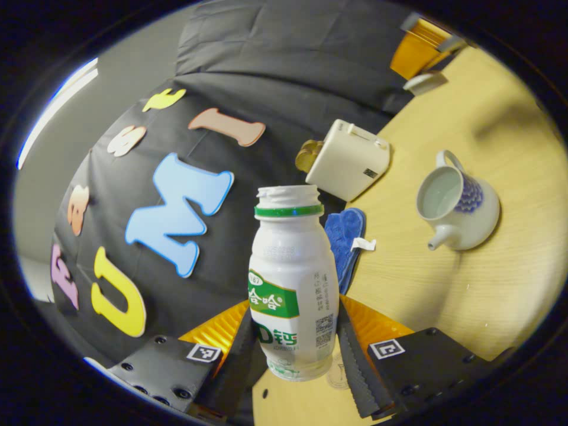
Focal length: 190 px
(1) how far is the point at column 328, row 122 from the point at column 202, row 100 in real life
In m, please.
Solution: roughly 0.621 m
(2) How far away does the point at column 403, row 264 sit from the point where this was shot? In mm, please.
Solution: Somewhere near 234 mm.
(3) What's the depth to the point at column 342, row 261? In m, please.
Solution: It's roughly 0.370 m from the lens.
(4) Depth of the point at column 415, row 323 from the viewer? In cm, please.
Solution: Its depth is about 14.6 cm.
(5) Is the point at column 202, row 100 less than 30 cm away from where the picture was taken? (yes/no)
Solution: No
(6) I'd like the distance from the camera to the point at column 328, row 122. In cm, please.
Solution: Estimated at 70.0 cm.
